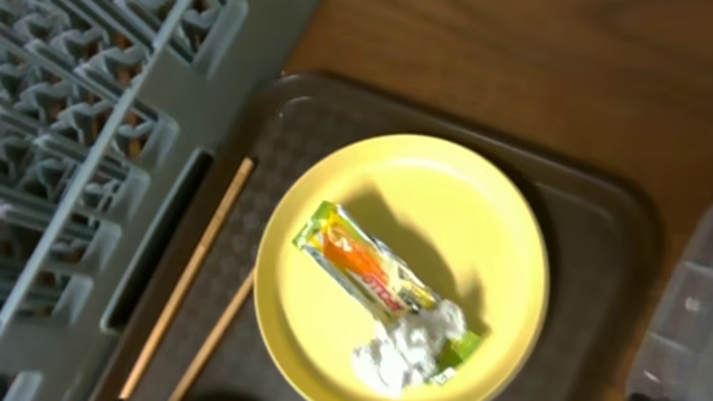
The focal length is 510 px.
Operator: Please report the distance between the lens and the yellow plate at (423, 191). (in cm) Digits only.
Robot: 33.3
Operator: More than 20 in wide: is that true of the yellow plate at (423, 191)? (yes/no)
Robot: no
